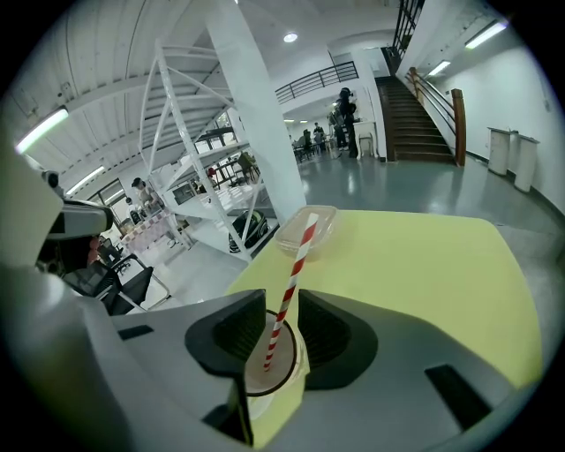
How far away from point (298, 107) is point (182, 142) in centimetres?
589.1

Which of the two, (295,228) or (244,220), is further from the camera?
(244,220)

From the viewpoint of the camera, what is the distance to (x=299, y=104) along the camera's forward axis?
187.88 inches

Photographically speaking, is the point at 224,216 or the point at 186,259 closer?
the point at 224,216

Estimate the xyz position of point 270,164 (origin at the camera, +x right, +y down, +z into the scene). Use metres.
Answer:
(-0.083, -0.474, 0.989)

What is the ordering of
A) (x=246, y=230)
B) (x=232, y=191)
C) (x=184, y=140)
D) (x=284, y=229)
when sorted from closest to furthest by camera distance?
(x=284, y=229) → (x=184, y=140) → (x=246, y=230) → (x=232, y=191)

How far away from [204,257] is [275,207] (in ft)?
4.322

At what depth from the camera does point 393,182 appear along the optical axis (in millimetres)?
1265

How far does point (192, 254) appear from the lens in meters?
1.914

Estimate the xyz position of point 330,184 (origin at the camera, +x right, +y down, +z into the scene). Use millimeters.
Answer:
(669, -552, 1721)

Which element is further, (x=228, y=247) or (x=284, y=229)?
(x=228, y=247)

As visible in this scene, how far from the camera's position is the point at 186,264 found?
1.732 m

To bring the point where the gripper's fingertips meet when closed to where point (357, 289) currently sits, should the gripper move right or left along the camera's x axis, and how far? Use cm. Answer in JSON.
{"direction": "right", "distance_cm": 13.9}

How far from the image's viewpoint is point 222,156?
1.152m

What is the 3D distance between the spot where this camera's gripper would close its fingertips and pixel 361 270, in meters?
0.204

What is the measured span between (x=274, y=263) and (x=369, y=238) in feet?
0.767

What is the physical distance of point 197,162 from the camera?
0.691 meters

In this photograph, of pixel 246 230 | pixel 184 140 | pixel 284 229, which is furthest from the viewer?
pixel 246 230

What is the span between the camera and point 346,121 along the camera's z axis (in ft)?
7.635

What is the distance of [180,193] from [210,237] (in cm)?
401.4

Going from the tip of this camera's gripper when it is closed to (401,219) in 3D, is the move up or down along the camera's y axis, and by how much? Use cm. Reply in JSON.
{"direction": "up", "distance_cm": 6.9}

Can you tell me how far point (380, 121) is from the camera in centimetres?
165.0

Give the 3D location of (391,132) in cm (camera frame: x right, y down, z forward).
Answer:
(183.3, -154.5, 158.7)

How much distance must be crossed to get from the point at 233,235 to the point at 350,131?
3199 millimetres

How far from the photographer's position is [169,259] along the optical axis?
6.638ft

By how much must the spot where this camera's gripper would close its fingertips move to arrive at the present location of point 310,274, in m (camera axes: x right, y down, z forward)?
(0.066, 0.048, 0.155)

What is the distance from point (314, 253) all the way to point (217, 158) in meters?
1.282
